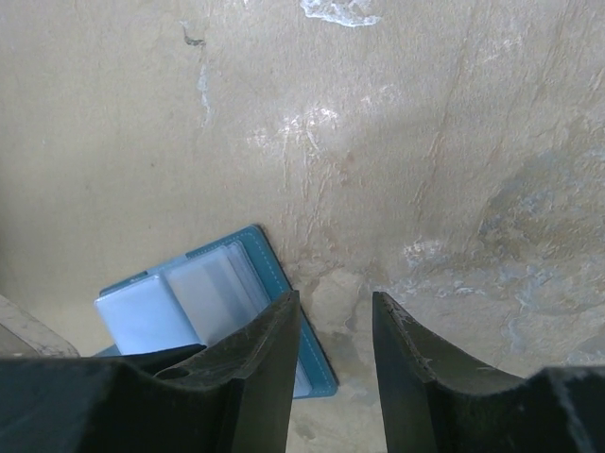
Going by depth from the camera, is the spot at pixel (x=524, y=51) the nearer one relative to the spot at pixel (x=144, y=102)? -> yep
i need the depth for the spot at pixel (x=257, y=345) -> 9.1 cm
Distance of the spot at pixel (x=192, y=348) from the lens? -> 23.6 cm
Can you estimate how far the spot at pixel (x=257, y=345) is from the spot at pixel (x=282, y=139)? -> 12.1 cm
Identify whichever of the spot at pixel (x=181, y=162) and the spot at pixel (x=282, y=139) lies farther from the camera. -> the spot at pixel (x=181, y=162)
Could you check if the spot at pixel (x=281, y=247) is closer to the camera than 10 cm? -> nope
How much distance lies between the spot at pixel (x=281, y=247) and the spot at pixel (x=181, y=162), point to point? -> 7.3 cm
